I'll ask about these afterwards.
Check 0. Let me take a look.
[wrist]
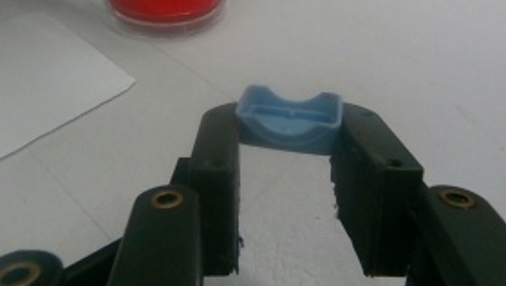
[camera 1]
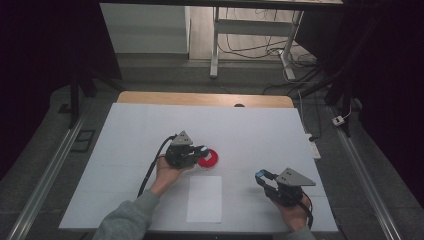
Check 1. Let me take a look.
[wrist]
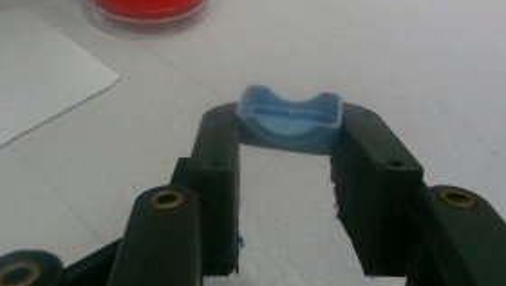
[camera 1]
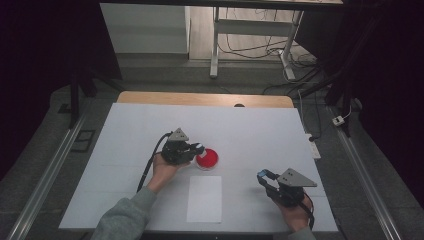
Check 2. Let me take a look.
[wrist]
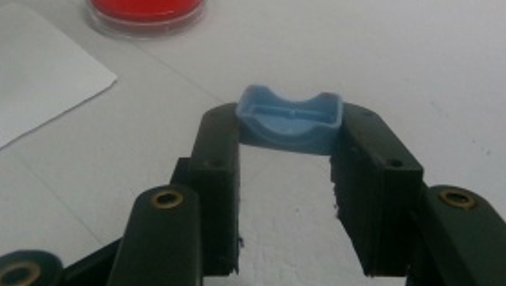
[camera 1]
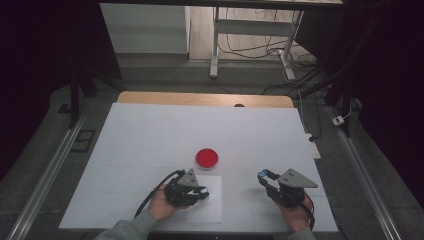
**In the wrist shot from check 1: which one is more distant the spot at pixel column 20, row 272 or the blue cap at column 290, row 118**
blue cap at column 290, row 118

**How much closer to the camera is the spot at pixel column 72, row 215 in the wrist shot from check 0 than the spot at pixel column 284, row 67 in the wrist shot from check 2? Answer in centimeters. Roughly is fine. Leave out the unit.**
8

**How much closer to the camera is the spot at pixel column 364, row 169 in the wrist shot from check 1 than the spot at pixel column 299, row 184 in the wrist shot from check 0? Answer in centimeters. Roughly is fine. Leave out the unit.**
10

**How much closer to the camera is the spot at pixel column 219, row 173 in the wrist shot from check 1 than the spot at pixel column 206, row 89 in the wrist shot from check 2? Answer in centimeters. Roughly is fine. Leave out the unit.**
14

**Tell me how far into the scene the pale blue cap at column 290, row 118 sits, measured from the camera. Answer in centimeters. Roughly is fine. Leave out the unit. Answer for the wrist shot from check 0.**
9

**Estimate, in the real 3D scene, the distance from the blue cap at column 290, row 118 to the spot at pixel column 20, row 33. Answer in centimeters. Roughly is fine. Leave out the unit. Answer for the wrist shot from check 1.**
22

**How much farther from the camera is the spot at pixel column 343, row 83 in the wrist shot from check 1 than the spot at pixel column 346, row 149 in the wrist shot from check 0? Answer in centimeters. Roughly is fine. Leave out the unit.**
15

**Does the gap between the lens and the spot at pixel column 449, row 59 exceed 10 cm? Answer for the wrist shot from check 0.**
Yes

